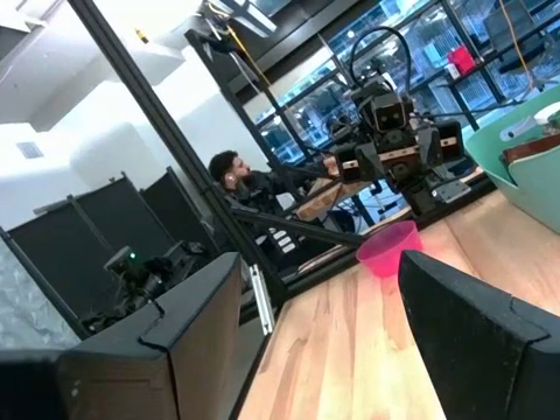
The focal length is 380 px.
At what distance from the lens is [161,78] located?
10.462 ft

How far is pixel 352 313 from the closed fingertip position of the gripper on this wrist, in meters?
0.522

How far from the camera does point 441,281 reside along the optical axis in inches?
3.24

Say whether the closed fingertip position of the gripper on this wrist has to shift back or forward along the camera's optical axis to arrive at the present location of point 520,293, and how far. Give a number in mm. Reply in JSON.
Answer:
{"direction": "forward", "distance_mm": 293}

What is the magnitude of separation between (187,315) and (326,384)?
457 millimetres

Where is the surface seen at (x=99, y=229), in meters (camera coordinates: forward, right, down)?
(3.162, -1.479, 0.158)

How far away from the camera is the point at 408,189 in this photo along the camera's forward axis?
0.718 m

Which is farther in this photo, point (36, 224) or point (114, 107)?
point (114, 107)

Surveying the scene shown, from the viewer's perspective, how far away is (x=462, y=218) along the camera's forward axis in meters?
0.662

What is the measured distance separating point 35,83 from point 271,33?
2.256 meters

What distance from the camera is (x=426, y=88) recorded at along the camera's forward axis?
389.6 centimetres

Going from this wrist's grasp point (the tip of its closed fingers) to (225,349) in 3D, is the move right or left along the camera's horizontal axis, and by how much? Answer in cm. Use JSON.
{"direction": "left", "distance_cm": 2.7}

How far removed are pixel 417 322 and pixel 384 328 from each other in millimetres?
445

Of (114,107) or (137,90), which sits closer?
(137,90)

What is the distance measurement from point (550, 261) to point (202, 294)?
471mm

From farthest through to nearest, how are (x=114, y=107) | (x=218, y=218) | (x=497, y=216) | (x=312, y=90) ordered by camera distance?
(x=312, y=90) > (x=114, y=107) > (x=218, y=218) > (x=497, y=216)

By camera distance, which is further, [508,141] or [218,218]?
[218,218]

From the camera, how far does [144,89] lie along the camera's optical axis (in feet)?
2.511

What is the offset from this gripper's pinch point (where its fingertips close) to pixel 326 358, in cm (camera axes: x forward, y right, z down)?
(41.7, 5.0, 18.8)

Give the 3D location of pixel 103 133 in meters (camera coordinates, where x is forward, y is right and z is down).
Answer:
(3.724, -1.713, -0.742)

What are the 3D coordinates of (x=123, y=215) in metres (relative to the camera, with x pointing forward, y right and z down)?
(3.372, -1.374, 0.046)

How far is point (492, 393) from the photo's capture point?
0.066 m

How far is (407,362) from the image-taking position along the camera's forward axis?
418 millimetres

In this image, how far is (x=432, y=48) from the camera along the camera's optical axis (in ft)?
12.457

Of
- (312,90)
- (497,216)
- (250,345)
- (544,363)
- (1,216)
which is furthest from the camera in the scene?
(312,90)

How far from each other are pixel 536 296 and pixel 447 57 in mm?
4032

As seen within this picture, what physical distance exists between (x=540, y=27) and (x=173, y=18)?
3477mm
